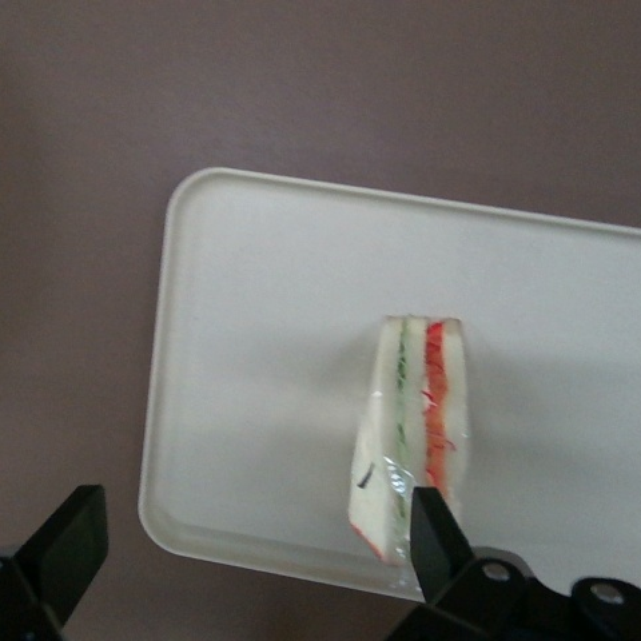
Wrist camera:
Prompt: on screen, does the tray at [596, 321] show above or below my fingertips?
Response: above

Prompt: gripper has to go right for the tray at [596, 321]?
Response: yep

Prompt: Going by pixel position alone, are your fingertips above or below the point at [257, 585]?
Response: above

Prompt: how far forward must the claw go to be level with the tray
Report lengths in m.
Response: approx. 0.162 m

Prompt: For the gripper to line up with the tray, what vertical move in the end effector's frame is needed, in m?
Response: 0.030 m up

